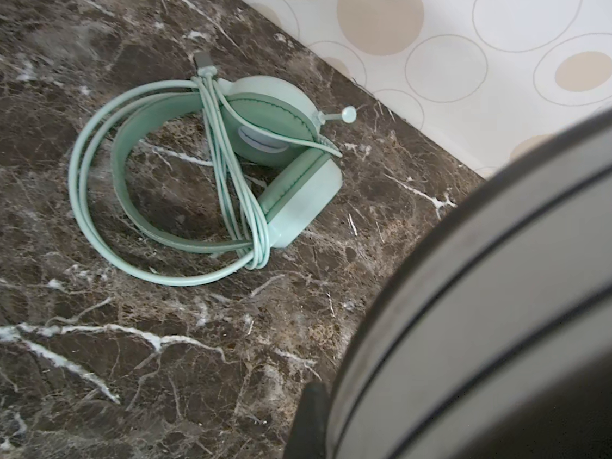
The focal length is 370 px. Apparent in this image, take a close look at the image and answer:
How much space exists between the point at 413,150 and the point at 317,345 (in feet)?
0.980

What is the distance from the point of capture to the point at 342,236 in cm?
44.0

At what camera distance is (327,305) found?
1.359 ft

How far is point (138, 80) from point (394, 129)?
13.05 inches

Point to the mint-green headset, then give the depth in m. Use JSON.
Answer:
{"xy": [270, 135], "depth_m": 0.326}

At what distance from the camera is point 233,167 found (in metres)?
0.311

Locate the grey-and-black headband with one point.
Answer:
[610, 266]

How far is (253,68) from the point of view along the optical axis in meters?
0.429

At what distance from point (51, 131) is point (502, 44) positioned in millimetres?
471

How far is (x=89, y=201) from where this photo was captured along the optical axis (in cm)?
33.0

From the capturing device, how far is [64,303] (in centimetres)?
31.0

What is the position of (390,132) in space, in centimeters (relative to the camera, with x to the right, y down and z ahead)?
(12.4, -13.3, 51.4)

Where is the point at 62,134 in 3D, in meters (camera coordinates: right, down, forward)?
(-0.210, -0.079, 0.330)

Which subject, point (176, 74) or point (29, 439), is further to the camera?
point (176, 74)

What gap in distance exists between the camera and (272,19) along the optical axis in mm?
456

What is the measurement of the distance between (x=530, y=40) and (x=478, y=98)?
9.7 centimetres

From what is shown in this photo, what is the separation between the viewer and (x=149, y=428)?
1.051 feet

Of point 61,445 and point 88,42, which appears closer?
point 61,445

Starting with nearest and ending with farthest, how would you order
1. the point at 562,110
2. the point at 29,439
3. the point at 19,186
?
the point at 29,439 < the point at 19,186 < the point at 562,110
